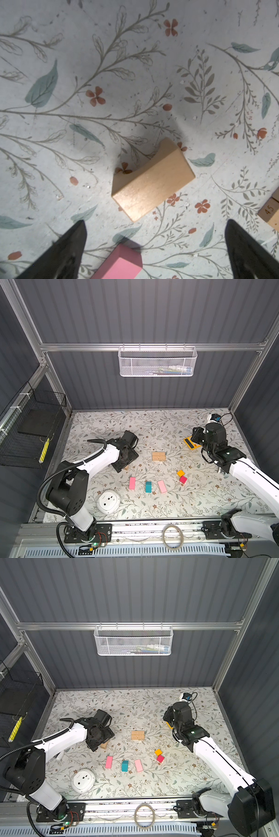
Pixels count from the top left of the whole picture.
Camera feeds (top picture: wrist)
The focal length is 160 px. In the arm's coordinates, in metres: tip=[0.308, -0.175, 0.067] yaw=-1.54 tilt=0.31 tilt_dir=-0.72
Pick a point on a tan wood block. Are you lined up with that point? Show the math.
Tan wood block: at (152, 178)
Spot straight below the gripper: (146, 202)
Gap right in the image: about 0.006 m
Gap up in the image: about 0.018 m
Image right, in the arm's axes = (cos(yaw), sin(yaw)) = (cos(-1.54), sin(-1.54)) = (0.031, -1.000)
Image up, in the arm's axes = (-sin(yaw), cos(yaw)) = (1.000, 0.031)
Move = gap right * image right + gap up * image up = 0.006 * (0.031, -1.000) + 0.018 * (1.000, 0.031) = (0.018, -0.005) m
Target = tip + move = (0.308, -0.175) + (0.018, -0.005) = (0.326, -0.180) m
Distance to move = sqrt(0.018^2 + (-0.005)^2) = 0.019 m
Lined up (within 0.02 m)? 0.019 < 0.02, so yes
